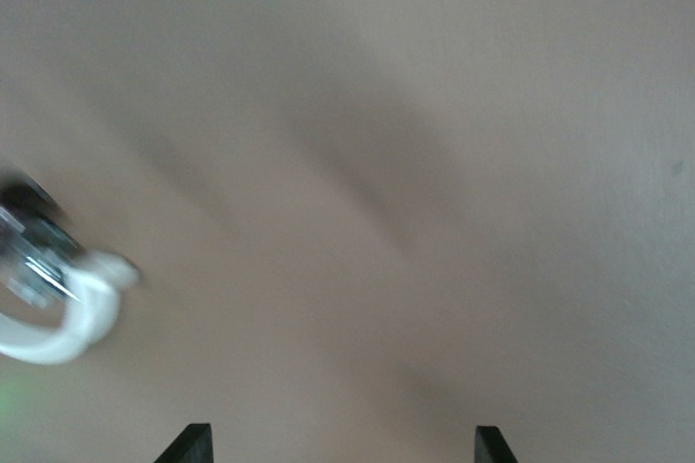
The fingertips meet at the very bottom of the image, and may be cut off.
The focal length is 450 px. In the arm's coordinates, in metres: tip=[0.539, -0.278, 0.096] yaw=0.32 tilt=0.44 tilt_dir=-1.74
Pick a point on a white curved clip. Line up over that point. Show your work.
White curved clip: pixel (96, 281)
Where the gripper would land: (392, 309)
Offset right in the image ≈ -0.182 m
Offset up in the image ≈ 0.009 m
Image right, in the arm's axes = (cos(yaw), sin(yaw)) = (cos(0.32), sin(0.32)) = (0.949, 0.315)
Image up, in the arm's axes = (-sin(yaw), cos(yaw)) = (-0.315, 0.949)
Move = offset right × image right + offset up × image up = -0.182 × (0.949, 0.315) + 0.009 × (-0.315, 0.949) = (-0.176, -0.049) m
New position = tip + move = (0.539, -0.278) + (-0.176, -0.049) = (0.363, -0.327) m
Distance to move = √((-0.176)² + (-0.049)²) = 0.183 m
Lined up to begin with (within 0.02 m)? 0.183 ≥ 0.02, so no
